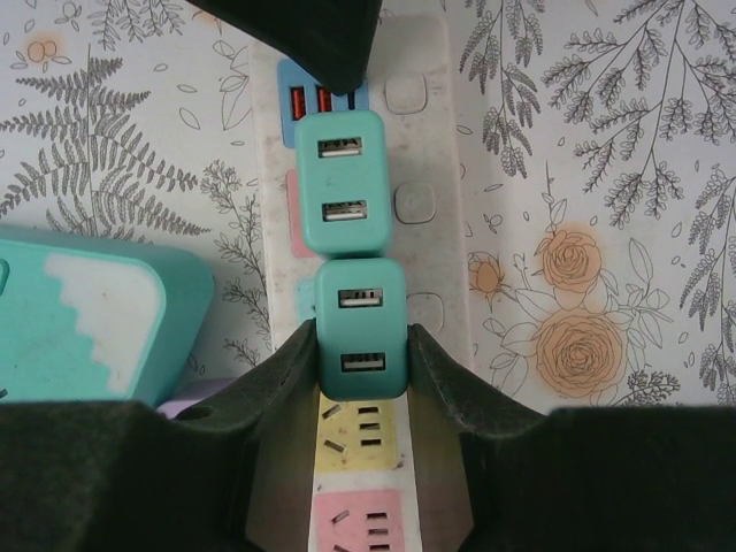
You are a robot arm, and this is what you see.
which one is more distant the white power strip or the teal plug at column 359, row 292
The white power strip
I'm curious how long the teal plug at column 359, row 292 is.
~1.5 inches
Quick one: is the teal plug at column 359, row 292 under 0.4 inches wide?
No
